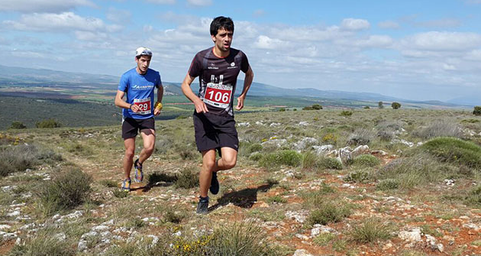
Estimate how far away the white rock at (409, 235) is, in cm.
321.5
